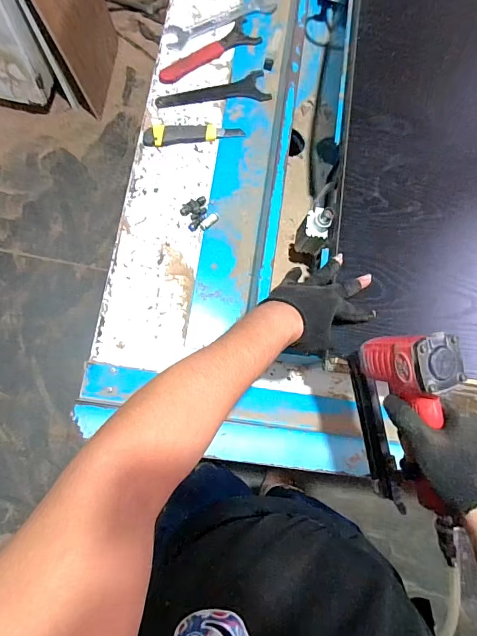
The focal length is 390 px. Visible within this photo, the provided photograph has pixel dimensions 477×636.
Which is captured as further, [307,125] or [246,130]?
[307,125]

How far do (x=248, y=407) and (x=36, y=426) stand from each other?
0.975 metres

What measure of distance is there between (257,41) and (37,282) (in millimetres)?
1088

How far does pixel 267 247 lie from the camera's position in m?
0.641

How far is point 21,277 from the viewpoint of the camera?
1.439m

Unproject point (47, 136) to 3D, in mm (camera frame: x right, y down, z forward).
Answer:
(-740, -700, 1504)

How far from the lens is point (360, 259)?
1.967ft

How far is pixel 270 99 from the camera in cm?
83.0

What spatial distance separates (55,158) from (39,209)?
0.694 feet

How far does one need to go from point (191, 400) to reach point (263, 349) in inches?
4.35

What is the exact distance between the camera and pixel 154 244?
744 mm

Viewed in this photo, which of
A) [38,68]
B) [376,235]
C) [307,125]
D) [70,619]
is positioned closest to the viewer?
[70,619]

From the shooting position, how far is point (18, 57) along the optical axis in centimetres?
126.2

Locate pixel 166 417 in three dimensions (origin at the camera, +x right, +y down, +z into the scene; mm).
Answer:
(-58, 80, 311)

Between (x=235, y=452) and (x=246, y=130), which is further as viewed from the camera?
(x=246, y=130)

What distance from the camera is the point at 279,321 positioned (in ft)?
1.436

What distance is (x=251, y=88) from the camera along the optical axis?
2.711 feet

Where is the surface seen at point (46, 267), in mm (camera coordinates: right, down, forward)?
(-713, -188, 1446)

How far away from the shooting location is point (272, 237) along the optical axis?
0.644m

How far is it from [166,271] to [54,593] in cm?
59.2

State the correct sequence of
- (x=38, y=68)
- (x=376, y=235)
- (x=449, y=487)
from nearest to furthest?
(x=449, y=487) → (x=376, y=235) → (x=38, y=68)

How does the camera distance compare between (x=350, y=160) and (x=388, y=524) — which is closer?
(x=350, y=160)

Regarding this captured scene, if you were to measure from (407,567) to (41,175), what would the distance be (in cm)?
192.5
